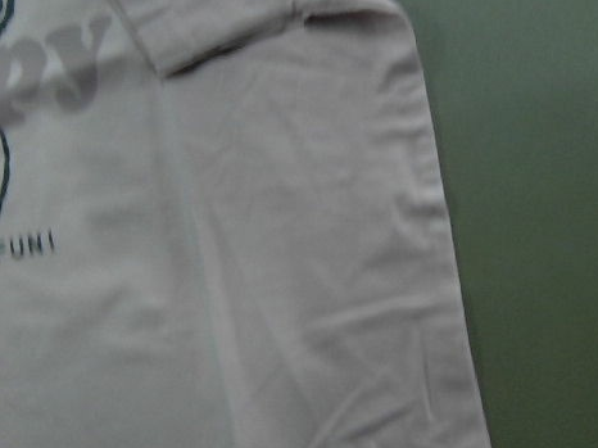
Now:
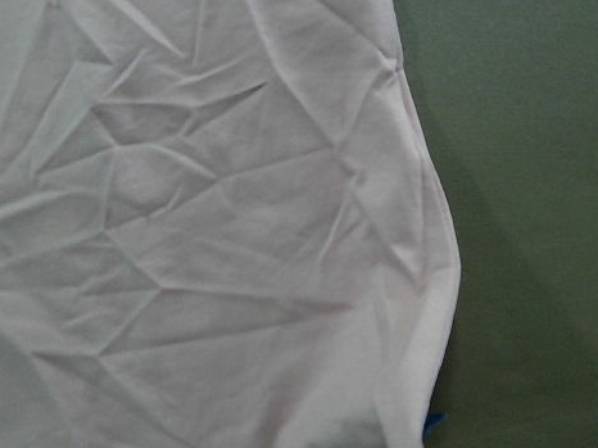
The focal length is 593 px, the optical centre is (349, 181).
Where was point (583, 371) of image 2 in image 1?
out of view
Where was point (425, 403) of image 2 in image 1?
out of view
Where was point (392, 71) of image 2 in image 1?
out of view
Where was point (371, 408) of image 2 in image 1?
out of view
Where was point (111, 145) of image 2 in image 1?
out of view
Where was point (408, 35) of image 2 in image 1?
out of view
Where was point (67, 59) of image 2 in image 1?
out of view
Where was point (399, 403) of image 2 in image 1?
out of view
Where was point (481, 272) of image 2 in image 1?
out of view
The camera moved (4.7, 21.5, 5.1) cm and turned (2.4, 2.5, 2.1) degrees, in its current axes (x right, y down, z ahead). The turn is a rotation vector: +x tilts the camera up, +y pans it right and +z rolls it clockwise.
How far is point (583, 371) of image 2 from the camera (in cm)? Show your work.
Match in image 1: out of view, so can't triangulate
Depth ≈ 18.2 cm
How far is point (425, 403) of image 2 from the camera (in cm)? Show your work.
Match in image 1: out of view, so can't triangulate
Depth ≈ 16.8 cm
